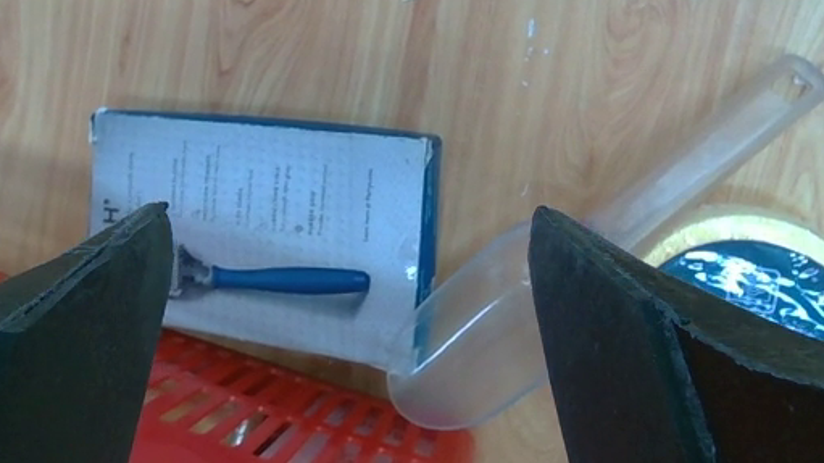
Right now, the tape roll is 20.6 cm from the gripper tips.
